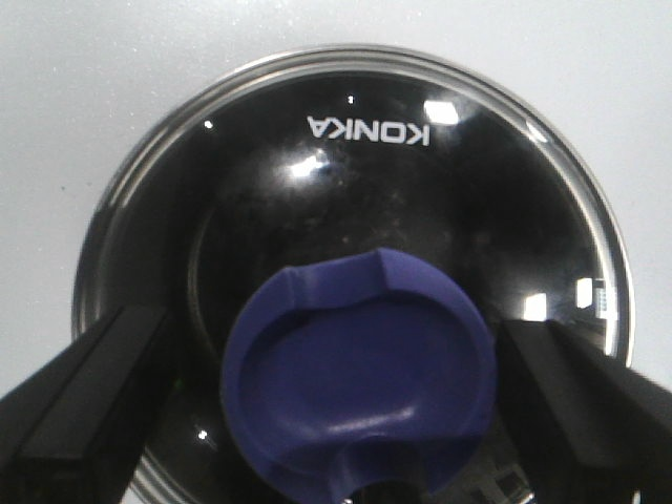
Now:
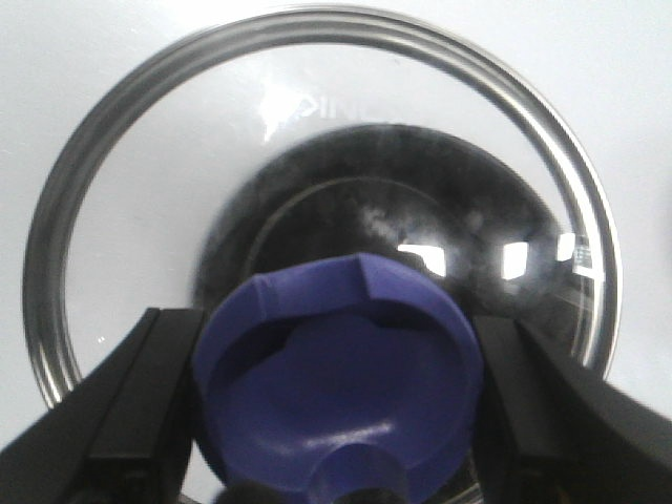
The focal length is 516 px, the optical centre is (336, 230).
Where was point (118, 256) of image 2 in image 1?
[36, 232]
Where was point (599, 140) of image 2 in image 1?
[642, 66]
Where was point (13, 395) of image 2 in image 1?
out of view
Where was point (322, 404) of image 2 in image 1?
moved
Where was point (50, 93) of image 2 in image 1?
out of view
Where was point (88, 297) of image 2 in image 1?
[6, 282]
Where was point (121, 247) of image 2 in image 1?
[39, 220]
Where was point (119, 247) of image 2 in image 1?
[36, 220]
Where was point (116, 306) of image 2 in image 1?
[38, 291]
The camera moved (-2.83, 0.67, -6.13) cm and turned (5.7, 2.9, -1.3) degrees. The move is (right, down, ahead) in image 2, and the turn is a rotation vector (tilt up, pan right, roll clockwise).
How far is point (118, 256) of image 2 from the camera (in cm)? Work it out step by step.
Same point in image 1: (36, 232)
Lens distortion: small
Without the rotation = (36, 232) rotated by (-5.7, -2.9, 1.3) degrees = (-2, 277)
Parallax in x = -2 - 118 = -120 px
Pixels from centre = -2 - 336 = -338 px
Depth = (focal length * move right - pixels from centre * move ahead) / parallax = (516 * (-2.83) - (-338) * (-6.13)) / (-120) = (-1460.28 - 2071.94) / (-120) = -3532.22 / (-120) = 29.4 cm
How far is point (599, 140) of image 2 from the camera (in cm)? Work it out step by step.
Same point in image 1: (642, 66)
Lens distortion: small
Without the rotation = (642, 66) rotated by (-5.7, -2.9, 1.3) degrees = (604, 131)
Parallax in y = 131 - 140 = -9 px, too small to triangulate
Depth by eye: about 31.5 cm
